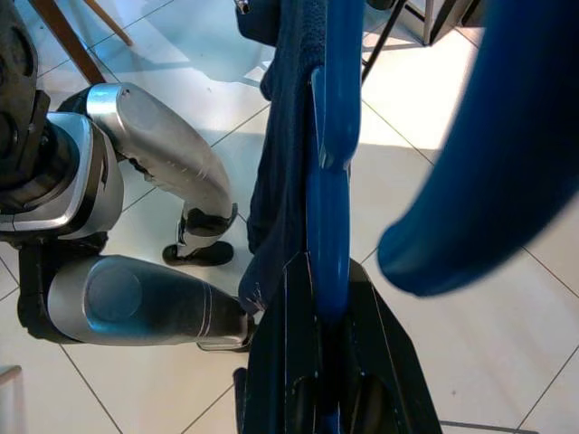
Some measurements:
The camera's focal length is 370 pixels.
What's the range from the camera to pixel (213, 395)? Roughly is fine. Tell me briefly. Estimated at 82 centimetres.
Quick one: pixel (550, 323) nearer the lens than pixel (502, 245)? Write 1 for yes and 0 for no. 0
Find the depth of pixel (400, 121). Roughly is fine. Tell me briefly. Approximately 108 centimetres.
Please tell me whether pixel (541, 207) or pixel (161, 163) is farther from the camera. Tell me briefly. Pixel (161, 163) is the more distant one.
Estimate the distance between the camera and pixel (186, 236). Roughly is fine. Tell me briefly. Depth: 75 centimetres.
